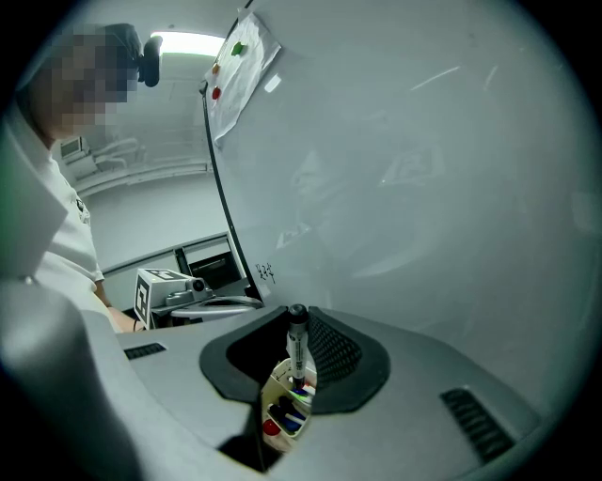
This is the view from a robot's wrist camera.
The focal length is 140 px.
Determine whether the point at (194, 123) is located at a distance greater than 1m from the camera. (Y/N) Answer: Y.
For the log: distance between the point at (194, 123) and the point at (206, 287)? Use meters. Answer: Just about 2.81m.
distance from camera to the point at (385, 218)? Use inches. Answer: 3in or so.
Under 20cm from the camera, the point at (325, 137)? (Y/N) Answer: Y.
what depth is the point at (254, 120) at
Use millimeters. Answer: Maybe 132mm.
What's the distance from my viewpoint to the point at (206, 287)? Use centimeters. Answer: Roughly 19cm.
